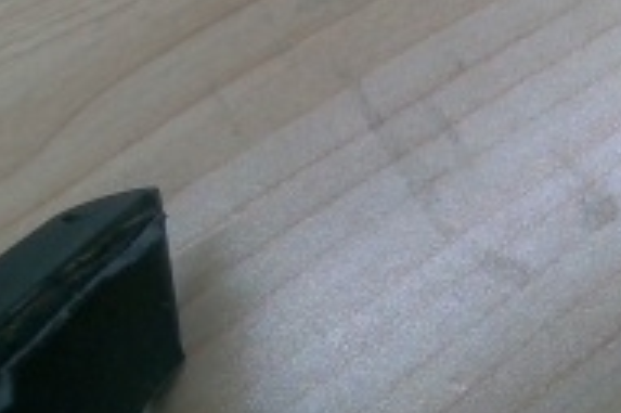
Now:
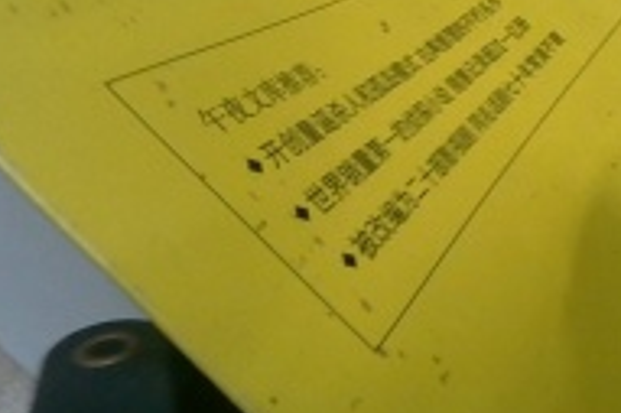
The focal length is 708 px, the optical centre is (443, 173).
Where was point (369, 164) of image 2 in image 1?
out of view
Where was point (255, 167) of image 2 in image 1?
out of view
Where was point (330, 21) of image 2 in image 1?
out of view
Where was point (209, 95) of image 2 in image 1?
out of view
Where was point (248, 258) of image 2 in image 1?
out of view
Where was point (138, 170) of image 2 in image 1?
out of view
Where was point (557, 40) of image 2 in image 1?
out of view
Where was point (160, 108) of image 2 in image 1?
out of view
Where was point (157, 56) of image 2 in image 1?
out of view
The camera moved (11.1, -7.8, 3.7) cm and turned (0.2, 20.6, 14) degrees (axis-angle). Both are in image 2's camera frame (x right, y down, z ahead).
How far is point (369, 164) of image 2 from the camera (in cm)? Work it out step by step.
Same point in image 1: out of view, so can't triangulate
Depth: about 9.1 cm
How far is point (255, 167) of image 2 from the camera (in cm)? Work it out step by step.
Same point in image 1: out of view, so can't triangulate
Depth: about 8.3 cm
